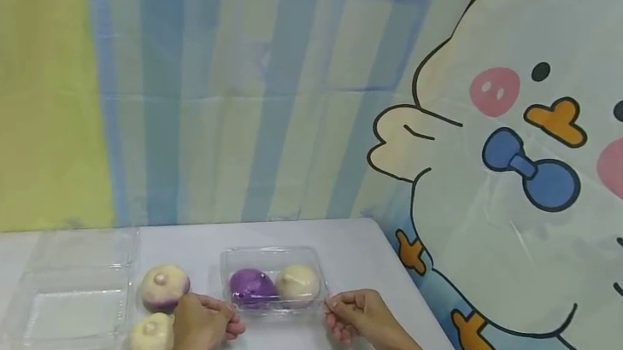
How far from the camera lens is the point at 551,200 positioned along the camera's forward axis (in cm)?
60.2

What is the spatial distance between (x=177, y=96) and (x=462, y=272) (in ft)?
1.911

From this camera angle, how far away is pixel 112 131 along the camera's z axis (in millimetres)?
573

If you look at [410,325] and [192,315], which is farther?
[410,325]

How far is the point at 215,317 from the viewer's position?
0.537m

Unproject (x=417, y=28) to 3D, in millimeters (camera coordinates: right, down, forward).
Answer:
(166, -260, 657)

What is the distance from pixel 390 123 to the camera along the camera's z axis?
2.534 ft

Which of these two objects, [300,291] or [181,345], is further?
[300,291]

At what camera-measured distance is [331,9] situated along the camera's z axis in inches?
22.80

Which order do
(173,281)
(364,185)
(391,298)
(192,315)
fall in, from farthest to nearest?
(364,185) > (391,298) > (173,281) > (192,315)

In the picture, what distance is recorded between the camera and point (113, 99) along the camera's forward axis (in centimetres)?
53.4

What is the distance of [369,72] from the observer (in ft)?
2.246

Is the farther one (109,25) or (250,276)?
(250,276)

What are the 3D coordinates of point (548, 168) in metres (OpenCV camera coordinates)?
(0.313, -0.012, 0.605)

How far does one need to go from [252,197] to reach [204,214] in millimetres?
102

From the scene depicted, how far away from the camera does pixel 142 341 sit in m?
0.537

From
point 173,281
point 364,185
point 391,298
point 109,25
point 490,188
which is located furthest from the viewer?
point 364,185

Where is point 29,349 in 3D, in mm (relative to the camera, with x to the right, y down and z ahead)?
(-389, 272, 517)

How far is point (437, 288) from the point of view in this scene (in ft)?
2.653

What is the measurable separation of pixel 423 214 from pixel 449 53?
0.344 m

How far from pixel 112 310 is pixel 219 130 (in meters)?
0.358

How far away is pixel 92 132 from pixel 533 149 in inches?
25.29

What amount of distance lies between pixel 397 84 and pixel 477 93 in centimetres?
12.6
